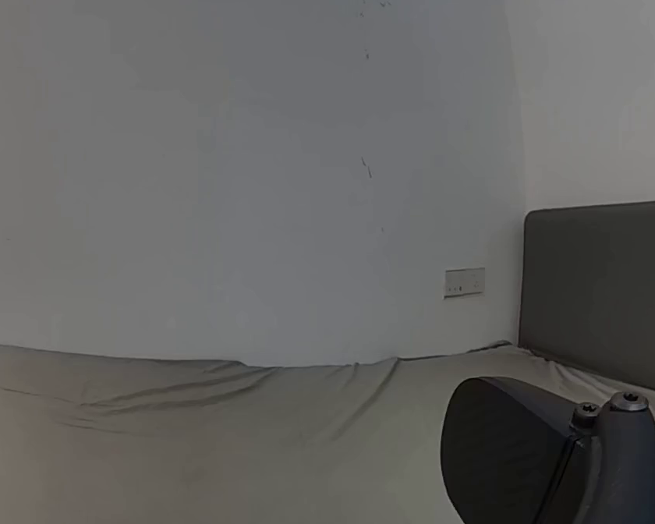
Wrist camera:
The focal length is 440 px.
In this photo, of point (505, 37) and point (231, 394), the one closer to the camera is point (231, 394).
Comparing point (342, 306) and point (459, 477), the smaller distance from the camera belongs to point (459, 477).
As the crow flies, point (102, 214) to point (459, 477) is 1.35 m.
In camera coordinates, point (102, 214) has a depth of 1.23 m.
Of the two, point (421, 107) and point (9, 495), the one nearest the camera is point (9, 495).
From point (231, 394) to point (505, 37) it is 1.64 m.
